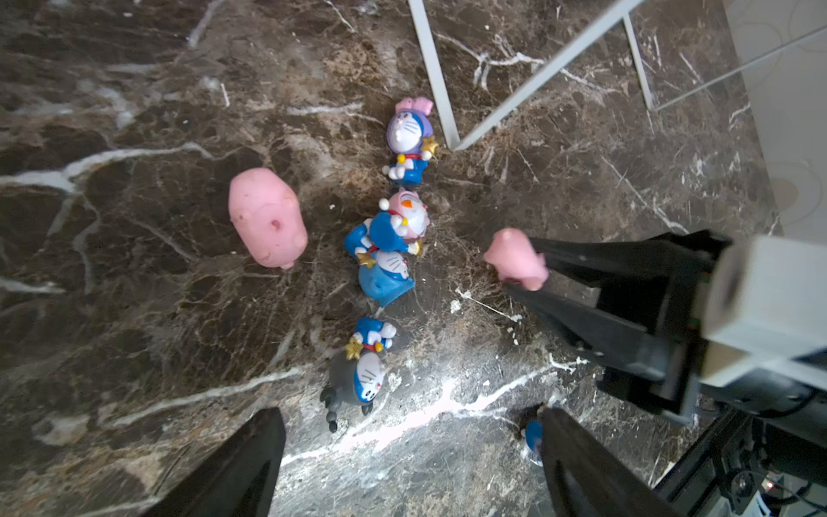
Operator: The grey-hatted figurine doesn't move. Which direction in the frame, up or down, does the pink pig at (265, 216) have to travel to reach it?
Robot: down
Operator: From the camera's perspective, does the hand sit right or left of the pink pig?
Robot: right
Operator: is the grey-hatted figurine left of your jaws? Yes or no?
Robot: yes
